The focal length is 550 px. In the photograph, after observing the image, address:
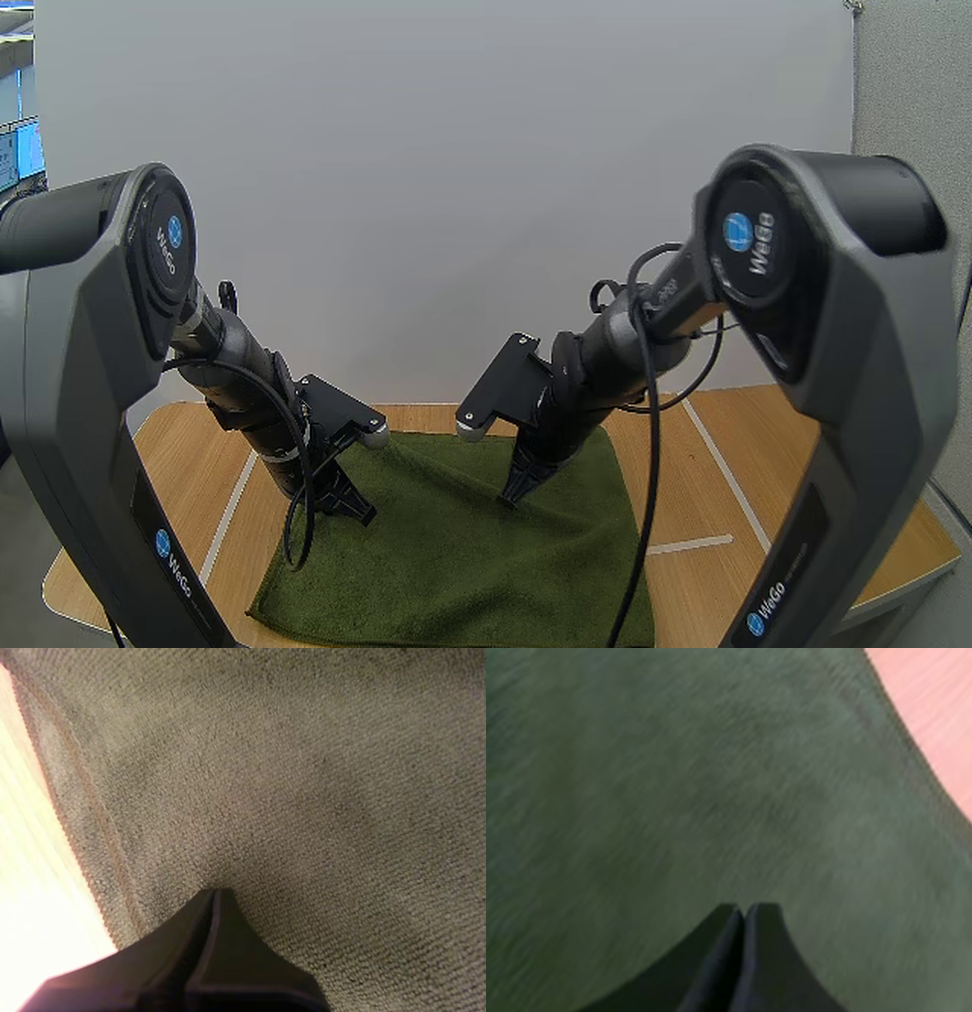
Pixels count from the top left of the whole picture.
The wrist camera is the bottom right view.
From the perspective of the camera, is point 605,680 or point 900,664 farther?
point 900,664

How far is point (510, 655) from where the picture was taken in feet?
0.52

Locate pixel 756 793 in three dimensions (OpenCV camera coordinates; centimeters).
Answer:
(0.9, -1.2, 17.4)

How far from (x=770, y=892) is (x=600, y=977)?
5.1cm

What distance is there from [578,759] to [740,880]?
5.8 cm

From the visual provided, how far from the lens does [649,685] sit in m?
0.17

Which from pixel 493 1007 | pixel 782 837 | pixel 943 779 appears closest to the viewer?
pixel 493 1007

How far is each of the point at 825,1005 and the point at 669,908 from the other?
0.09 m

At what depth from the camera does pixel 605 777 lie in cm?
16.1

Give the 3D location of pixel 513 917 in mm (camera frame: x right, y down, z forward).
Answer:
(-53, 21, 149)

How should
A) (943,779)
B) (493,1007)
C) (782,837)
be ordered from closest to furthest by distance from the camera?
1. (493,1007)
2. (782,837)
3. (943,779)

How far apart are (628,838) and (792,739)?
0.201ft

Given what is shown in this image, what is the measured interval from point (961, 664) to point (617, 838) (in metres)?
0.15

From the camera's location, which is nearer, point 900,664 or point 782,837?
point 782,837

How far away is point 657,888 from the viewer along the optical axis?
0.16 m

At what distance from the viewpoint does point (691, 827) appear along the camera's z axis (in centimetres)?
16.2

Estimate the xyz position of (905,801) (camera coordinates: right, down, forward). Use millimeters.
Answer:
(62, -10, 187)

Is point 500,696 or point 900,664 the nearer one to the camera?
point 500,696

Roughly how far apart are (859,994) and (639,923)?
0.07m

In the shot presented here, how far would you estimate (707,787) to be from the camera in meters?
0.17

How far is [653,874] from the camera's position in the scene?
15.8 centimetres

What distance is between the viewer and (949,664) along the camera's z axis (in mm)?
201

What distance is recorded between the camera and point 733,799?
0.556 feet
